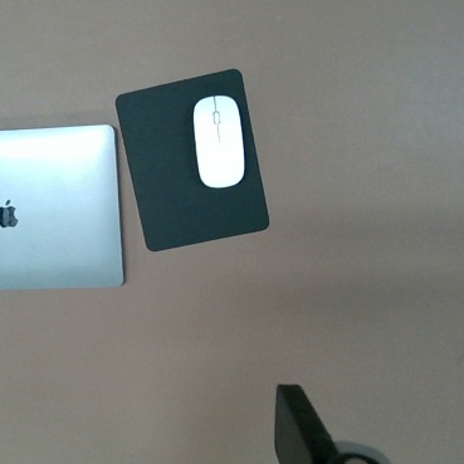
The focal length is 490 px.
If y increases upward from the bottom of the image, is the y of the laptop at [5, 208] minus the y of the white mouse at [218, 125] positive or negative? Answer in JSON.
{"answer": "negative"}

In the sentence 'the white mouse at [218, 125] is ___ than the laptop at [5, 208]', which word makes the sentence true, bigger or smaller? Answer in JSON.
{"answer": "smaller"}

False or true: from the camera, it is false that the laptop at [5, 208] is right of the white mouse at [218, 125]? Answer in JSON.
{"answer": "true"}

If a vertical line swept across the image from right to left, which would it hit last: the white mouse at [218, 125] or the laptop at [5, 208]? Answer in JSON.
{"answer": "the laptop"}

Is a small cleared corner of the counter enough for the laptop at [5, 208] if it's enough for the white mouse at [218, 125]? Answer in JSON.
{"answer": "no"}

